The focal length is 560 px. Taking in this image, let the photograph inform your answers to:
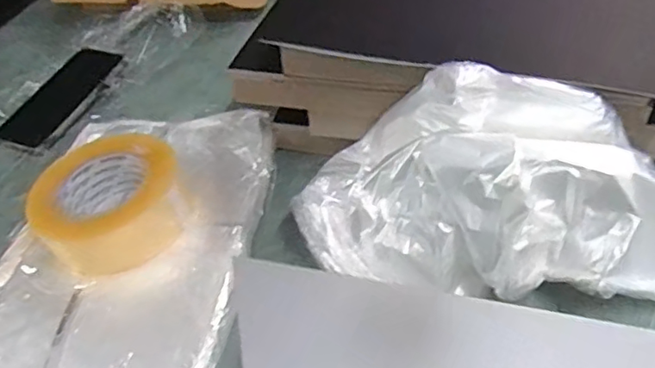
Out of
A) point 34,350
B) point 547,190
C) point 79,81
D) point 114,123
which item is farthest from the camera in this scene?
point 79,81

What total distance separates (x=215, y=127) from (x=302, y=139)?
0.365ft

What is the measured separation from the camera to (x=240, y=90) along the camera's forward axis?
0.561 m

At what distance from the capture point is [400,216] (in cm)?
46.0

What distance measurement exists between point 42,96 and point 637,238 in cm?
71.1

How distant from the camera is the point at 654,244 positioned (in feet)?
1.343

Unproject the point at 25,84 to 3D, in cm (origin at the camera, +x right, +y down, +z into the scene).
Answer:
(-40.7, -13.6, 79.4)

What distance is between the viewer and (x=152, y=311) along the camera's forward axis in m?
0.489

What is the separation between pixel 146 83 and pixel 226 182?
0.257 meters

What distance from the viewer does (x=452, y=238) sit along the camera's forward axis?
442mm

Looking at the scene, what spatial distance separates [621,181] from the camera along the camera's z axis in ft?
1.278

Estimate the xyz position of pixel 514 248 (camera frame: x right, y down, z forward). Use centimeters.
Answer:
(13.7, 4.7, 40.5)

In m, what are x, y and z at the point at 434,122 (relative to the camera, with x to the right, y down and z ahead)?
(0.090, -0.051, 0.465)

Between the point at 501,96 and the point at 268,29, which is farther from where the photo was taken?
the point at 268,29

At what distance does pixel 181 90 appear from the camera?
0.730 meters

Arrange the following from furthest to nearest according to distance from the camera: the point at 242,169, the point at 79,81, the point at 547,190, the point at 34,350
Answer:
the point at 79,81 > the point at 242,169 > the point at 34,350 > the point at 547,190

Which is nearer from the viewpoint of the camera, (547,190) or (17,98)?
(547,190)

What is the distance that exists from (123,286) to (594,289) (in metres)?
0.392

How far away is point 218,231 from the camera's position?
52.7 centimetres

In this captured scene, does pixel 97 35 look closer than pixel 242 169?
No

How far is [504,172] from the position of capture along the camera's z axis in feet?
1.338

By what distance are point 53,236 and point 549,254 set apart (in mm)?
442

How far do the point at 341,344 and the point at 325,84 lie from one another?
29.0 centimetres
